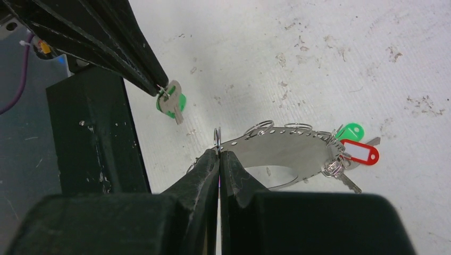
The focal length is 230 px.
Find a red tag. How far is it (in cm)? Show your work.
Pixel: (364, 153)
Opposite edges: (355, 161), (361, 143)
Span in the image = √((361 − 355)² + (161 − 143)²) = 19 px
Physical span ≈ 2.2 cm
Depth = focal length × physical span ÷ span in the image = 230 × 2.2 ÷ 19 = 26.6 cm
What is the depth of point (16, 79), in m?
0.40
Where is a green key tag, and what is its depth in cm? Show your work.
Pixel: (351, 133)
Opposite edges: (340, 130), (363, 133)
Span in the image = √((363 − 340)² + (133 − 130)²) = 23 px
Physical span ≈ 2.7 cm
Depth = focal length × physical span ÷ span in the image = 230 × 2.7 ÷ 23 = 27.0 cm
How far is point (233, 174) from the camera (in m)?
0.10
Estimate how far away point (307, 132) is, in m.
0.17
